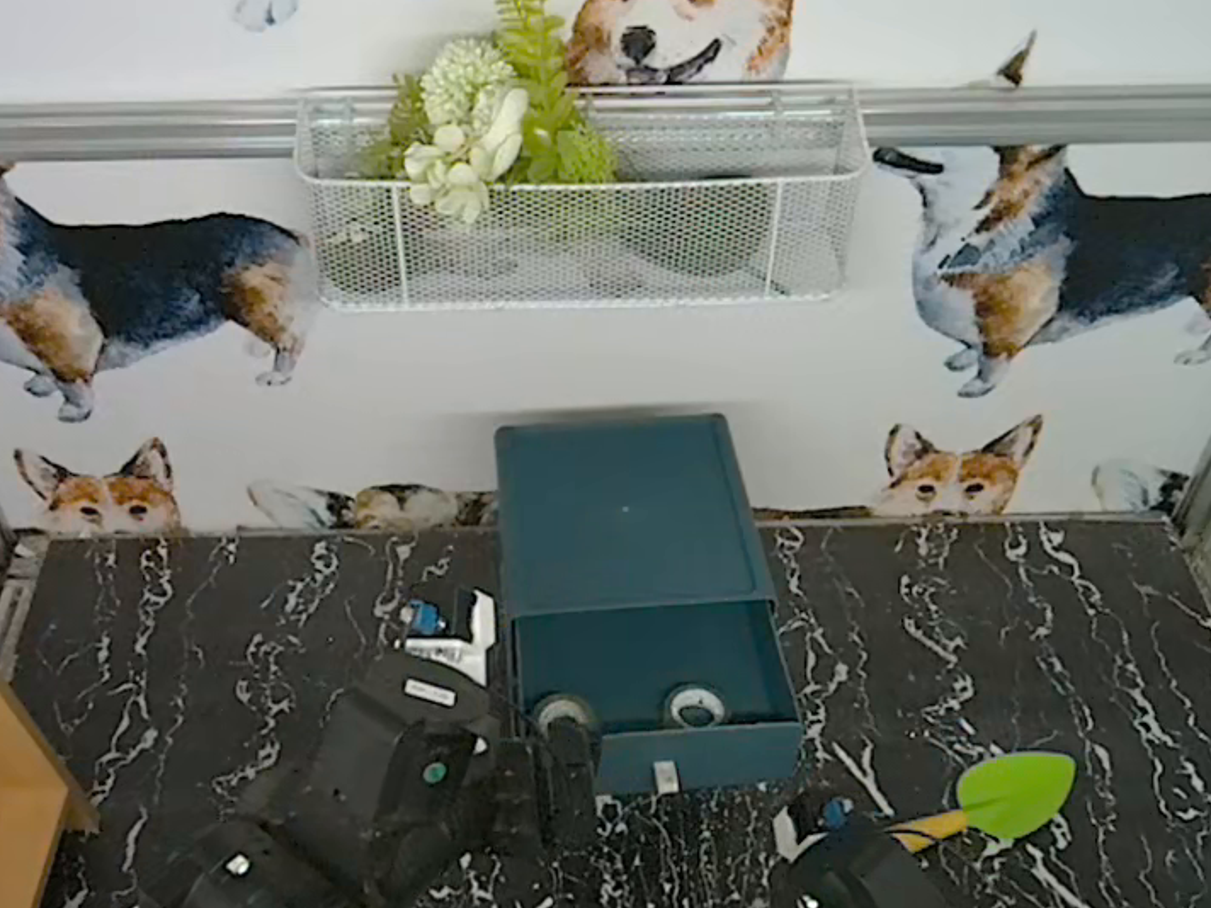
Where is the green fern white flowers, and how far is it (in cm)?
(477, 118), 80.9 cm
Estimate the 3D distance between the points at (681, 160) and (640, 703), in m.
0.405
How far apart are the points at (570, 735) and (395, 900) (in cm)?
14.3
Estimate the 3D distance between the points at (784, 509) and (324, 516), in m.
0.464
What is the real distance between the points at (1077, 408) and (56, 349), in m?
0.924
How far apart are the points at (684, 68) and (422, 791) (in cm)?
63.9
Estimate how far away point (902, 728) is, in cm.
109.1
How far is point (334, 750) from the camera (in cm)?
54.9
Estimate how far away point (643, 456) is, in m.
0.988
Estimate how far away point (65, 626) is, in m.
1.179
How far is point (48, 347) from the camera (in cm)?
110.9
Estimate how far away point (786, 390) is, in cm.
116.7
